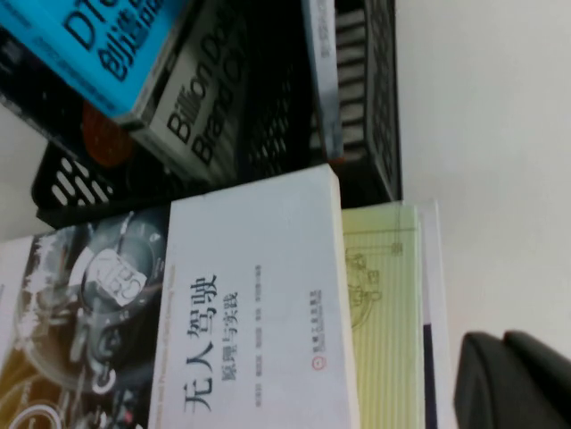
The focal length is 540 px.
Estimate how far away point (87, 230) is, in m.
0.363
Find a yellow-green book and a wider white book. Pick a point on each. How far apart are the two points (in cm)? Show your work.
Yellow-green book: at (381, 234), depth ~ 29.3 cm
Wider white book: at (197, 312), depth ~ 29.4 cm
Offset across the image ~ 10.8 cm
Depth offset = 29.4 - 29.3 = 0.1 cm
Distance = sqrt(offset across the image**2 + depth offset**2) = sqrt(10.8**2 + 0.1**2) = 10.8 cm
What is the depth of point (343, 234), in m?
0.301
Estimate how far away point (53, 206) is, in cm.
39.4
